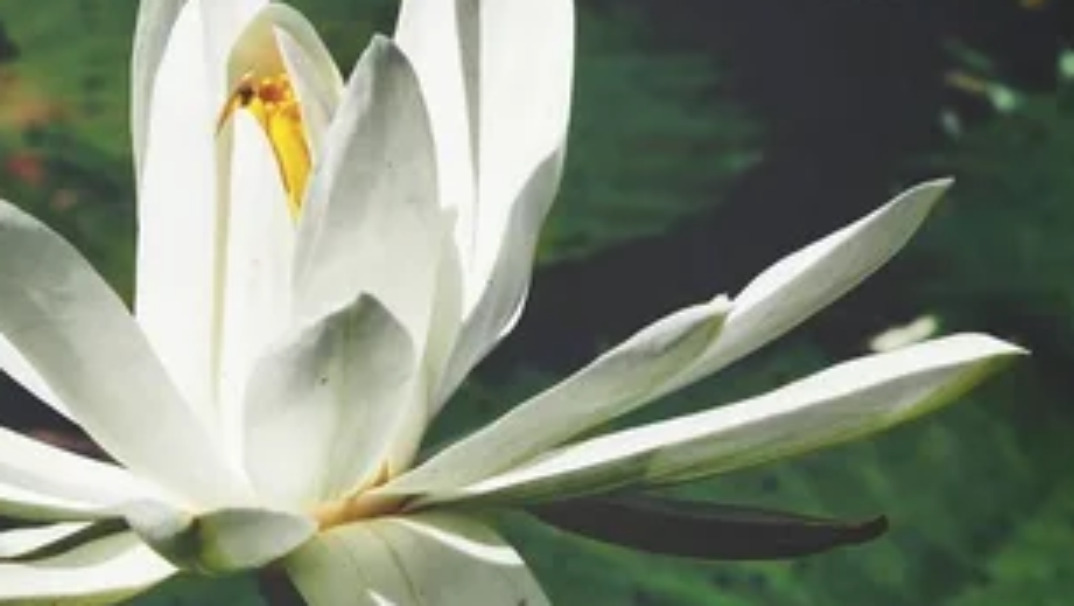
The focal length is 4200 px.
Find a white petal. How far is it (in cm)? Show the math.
Pixel: (757, 429)
Edge pixels: (428, 499), (1016, 352)
Size in the image = sqrt((1016 - 428)^2 + (499 - 352)^2) = 606 px
Real size: about 5.6 cm
Depth = focal length * real size / size in the image = 4200 * 5.6 / 606 = 38.8 cm
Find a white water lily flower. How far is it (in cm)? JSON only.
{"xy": [278, 352], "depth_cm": 37.1}
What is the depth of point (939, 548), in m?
0.477
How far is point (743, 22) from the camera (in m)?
0.600
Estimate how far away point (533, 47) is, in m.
0.419
